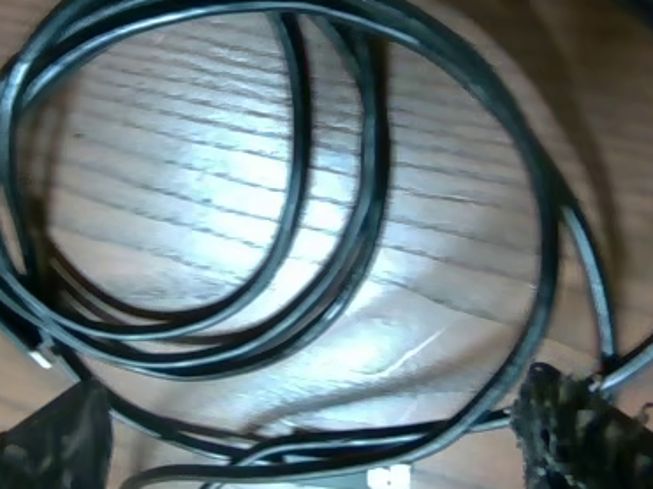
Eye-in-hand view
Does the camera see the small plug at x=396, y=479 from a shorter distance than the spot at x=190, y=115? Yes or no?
No.

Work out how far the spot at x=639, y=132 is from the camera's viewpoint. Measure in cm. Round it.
Its depth is about 13 centimetres.

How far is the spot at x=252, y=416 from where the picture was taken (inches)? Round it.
Around 7 inches.

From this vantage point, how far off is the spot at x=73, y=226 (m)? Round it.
0.16 metres from the camera.

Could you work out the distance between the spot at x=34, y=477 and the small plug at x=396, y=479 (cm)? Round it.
Around 14 centimetres.

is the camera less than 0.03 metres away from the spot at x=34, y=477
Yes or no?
No.

